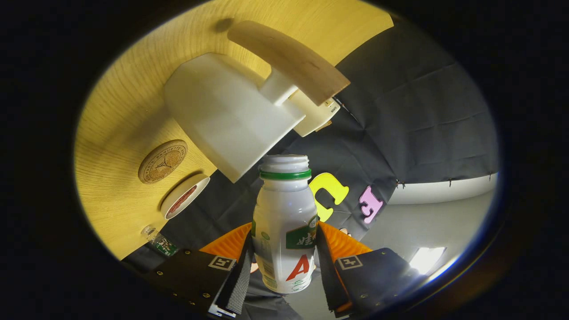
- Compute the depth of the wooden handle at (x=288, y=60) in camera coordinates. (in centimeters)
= 5.5
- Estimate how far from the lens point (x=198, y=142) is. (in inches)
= 3.7
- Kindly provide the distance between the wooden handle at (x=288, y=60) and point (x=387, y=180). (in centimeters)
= 181.1
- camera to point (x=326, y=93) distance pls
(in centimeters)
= 6.0
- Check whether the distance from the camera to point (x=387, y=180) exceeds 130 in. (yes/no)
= no
